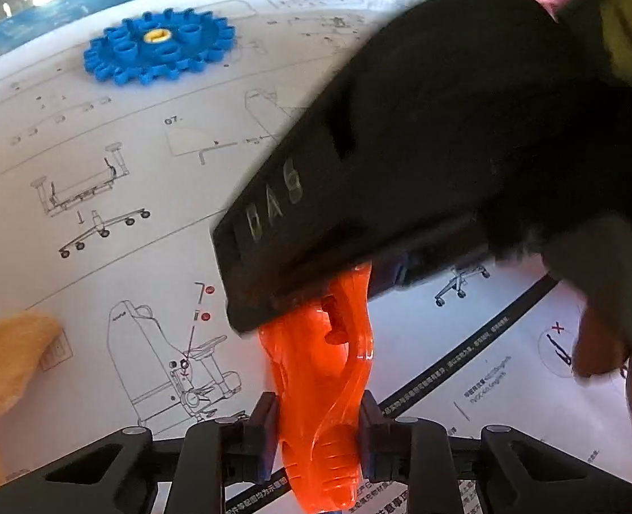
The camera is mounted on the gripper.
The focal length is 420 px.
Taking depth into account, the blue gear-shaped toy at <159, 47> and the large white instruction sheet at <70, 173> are 5.2 inches apart.
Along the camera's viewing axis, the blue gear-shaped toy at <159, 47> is 11.1 inches out.
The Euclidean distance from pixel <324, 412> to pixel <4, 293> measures 6.8 inches.
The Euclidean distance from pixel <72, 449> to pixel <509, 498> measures 6.3 inches.
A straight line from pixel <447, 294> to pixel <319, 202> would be 6.1 inches long.
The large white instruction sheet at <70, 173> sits 8.6 inches from the camera.
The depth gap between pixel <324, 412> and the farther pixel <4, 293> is 2.1 inches.
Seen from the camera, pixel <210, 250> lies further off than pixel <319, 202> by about 5.3 inches.
